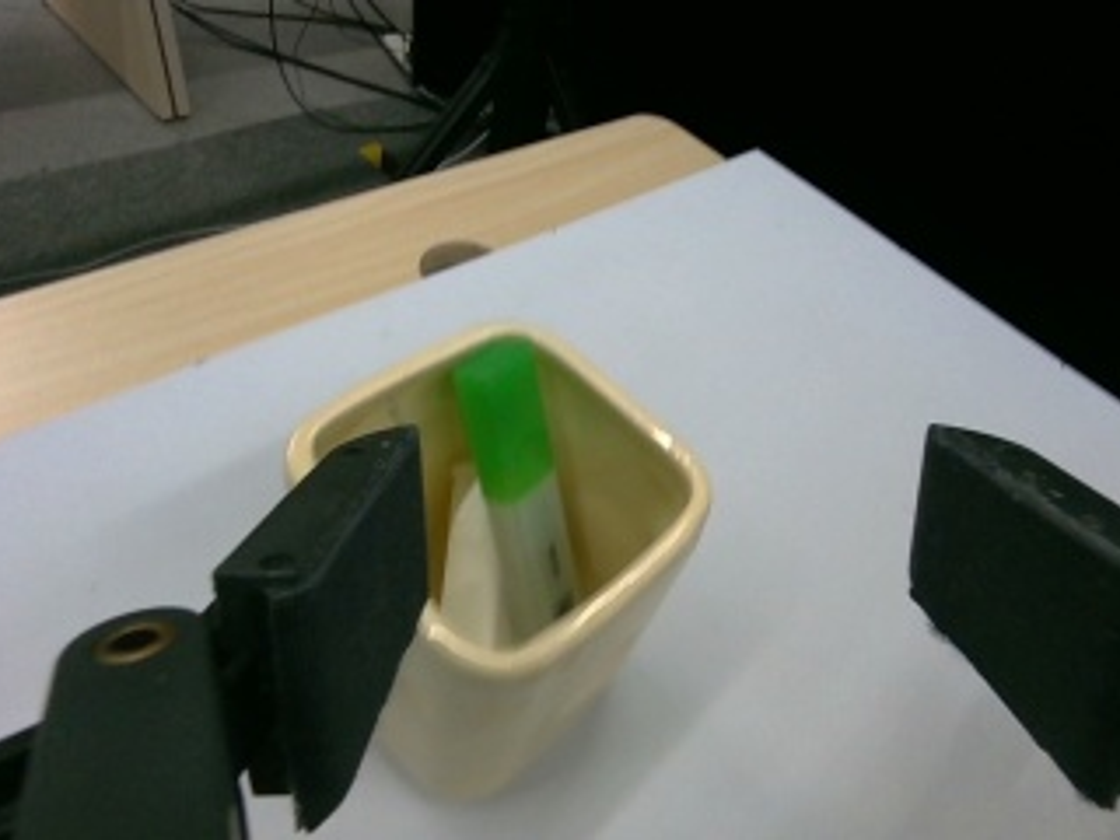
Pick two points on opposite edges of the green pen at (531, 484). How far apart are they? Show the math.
True size ≈ 2.1 cm
Edge pixels: (486, 493), (558, 480)
Apparent size = √((558 - 486)² + (493 - 480)²) = 73 px
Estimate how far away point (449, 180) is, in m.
0.48
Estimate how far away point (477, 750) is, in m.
0.19
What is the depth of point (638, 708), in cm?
26.6
